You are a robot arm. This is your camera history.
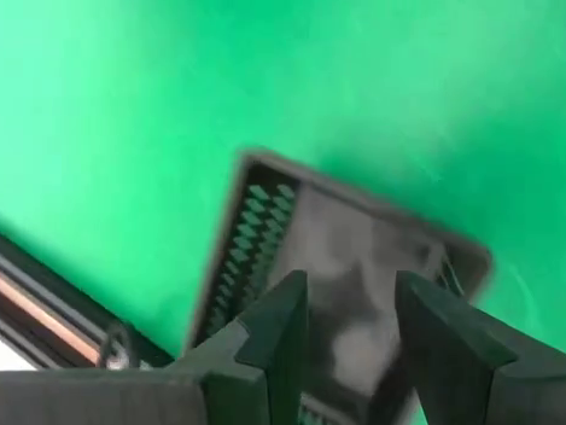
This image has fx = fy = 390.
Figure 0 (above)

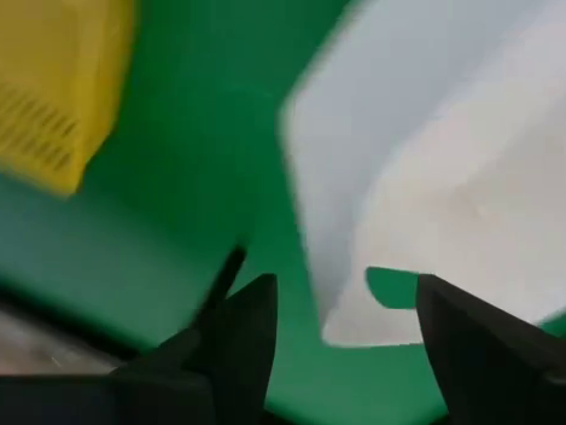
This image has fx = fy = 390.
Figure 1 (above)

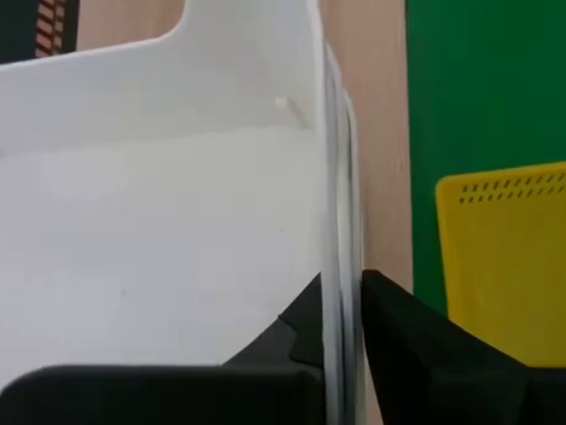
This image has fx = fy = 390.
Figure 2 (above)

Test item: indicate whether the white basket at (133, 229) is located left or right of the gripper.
left
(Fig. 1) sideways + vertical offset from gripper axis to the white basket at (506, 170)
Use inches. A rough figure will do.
right by 4 inches, up by 0 inches
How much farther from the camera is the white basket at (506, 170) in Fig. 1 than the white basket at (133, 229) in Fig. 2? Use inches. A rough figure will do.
3 inches
